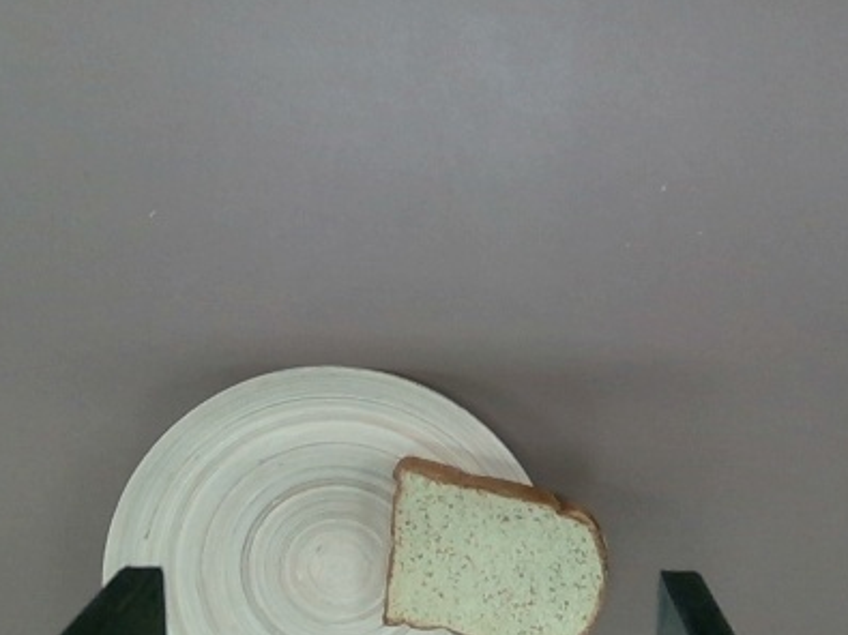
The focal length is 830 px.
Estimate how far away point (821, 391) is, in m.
0.57
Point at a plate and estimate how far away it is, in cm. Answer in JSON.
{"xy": [258, 503], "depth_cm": 54.3}
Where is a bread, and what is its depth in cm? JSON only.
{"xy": [496, 563], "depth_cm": 49.3}
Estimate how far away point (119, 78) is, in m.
0.55
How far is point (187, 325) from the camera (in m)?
0.56
